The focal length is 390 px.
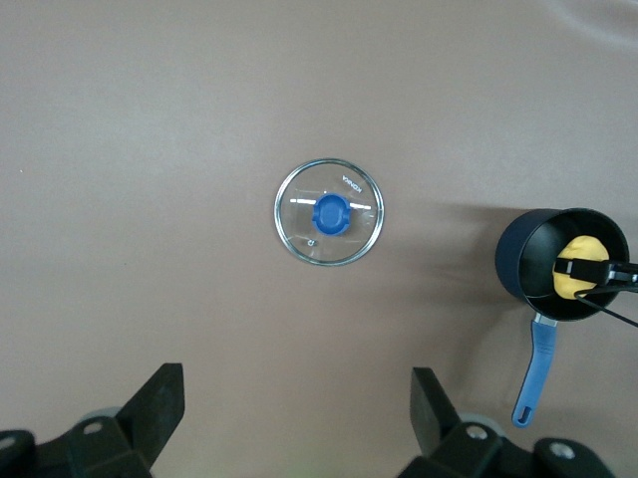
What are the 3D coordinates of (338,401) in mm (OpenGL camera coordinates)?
(28, -276, -670)

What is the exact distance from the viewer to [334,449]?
68.3cm

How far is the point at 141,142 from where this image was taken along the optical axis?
1.941 ft

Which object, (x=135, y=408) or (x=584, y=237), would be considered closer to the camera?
(x=135, y=408)

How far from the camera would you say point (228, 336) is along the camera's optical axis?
644 mm

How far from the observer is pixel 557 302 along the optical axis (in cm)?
62.8

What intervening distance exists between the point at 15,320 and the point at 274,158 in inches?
19.56

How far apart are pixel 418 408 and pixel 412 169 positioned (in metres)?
0.520

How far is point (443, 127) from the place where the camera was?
61.0cm

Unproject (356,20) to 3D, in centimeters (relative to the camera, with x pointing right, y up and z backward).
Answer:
(5.2, 33.8, -58.0)

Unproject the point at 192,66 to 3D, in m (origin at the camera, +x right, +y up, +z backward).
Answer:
(-0.195, 0.267, -0.579)

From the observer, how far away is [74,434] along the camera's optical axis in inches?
4.01

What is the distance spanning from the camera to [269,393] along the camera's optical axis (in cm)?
66.2

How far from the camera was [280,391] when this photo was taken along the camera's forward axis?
0.662 metres

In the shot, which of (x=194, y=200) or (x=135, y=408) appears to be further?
(x=194, y=200)

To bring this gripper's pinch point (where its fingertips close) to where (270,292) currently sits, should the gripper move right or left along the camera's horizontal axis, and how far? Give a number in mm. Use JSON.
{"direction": "left", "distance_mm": 74}

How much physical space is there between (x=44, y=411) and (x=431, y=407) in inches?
30.10

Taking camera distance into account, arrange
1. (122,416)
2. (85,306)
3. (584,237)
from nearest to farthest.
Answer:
(122,416) → (584,237) → (85,306)

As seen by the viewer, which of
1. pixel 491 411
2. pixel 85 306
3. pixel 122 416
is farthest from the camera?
pixel 491 411

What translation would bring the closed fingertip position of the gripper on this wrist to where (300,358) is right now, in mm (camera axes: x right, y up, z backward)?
(-26, -133, -491)

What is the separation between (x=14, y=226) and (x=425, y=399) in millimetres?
705

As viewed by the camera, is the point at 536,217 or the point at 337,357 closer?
the point at 536,217

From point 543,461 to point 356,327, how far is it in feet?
1.850

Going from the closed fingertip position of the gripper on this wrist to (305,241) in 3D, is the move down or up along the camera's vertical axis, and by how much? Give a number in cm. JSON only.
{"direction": "up", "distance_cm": 6.5}

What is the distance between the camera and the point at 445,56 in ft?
1.948

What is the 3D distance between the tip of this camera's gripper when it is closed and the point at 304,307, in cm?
48.1

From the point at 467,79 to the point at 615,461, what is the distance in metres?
0.740
